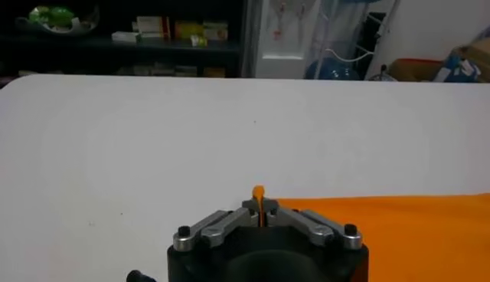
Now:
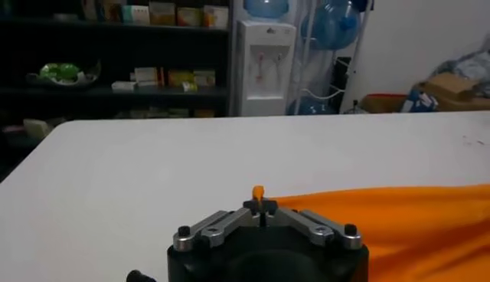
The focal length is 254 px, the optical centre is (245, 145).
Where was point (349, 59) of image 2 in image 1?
[383, 15]
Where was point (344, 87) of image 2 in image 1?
[373, 49]
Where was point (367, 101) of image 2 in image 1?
[396, 66]
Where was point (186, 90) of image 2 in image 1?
[194, 44]
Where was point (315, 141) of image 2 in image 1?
[362, 118]
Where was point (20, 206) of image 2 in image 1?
out of view
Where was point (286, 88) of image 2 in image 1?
[308, 48]
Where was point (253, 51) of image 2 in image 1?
[273, 2]
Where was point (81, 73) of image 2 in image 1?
[76, 20]
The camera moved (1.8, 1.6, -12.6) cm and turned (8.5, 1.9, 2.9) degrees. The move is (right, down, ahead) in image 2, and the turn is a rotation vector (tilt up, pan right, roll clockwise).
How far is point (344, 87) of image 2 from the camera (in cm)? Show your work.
Same point in image 1: (373, 49)
Lens distortion: small
Corrected for the turn = (373, 49) rotated by (-8.5, -1.9, -2.9) degrees = (353, 85)
Disparity in x = 353 − 344 = 9 px, too small to triangulate
Estimated depth ≈ 172.5 cm
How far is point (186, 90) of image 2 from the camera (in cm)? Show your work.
Same point in image 1: (194, 44)
Lens distortion: small
Corrected for the turn = (194, 44) rotated by (-8.5, -1.9, -2.9) degrees = (184, 88)
Disparity in x = 184 − 186 = -2 px, too small to triangulate
Estimated depth ≈ 155.6 cm
